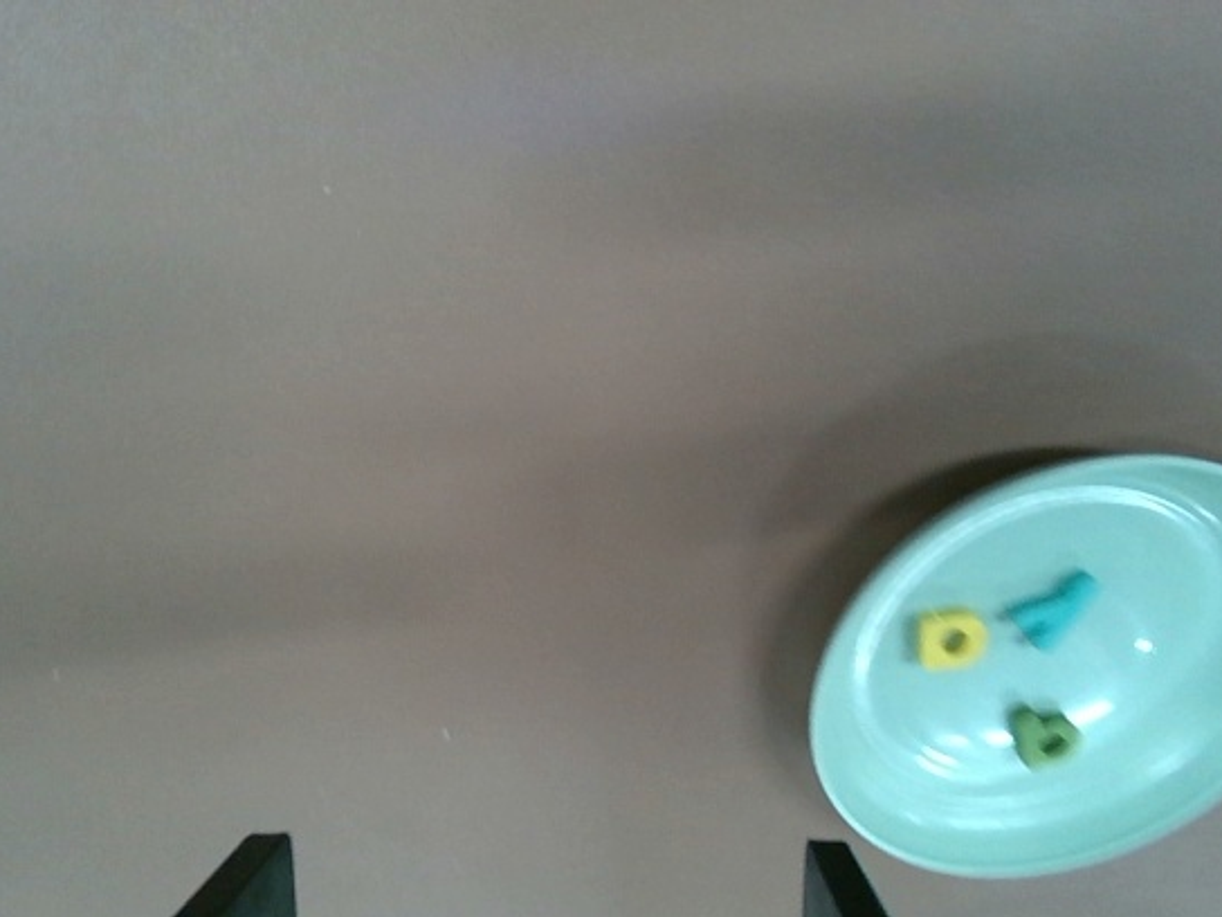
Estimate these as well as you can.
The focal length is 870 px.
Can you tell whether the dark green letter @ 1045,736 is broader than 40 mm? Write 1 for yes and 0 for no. 0
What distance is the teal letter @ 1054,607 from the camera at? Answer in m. Around 0.32 m.
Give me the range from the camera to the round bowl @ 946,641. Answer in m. Around 0.33 m.
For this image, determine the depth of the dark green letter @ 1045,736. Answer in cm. Around 36 cm.
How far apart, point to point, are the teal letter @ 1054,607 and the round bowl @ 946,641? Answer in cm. Around 4 cm.
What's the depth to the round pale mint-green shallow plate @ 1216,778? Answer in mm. Around 356 mm.
